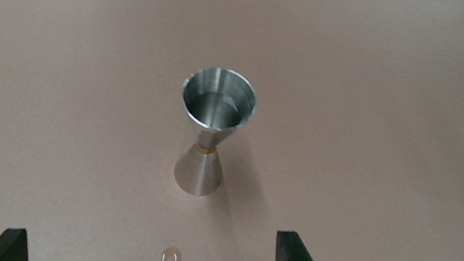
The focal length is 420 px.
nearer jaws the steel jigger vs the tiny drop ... steel jigger
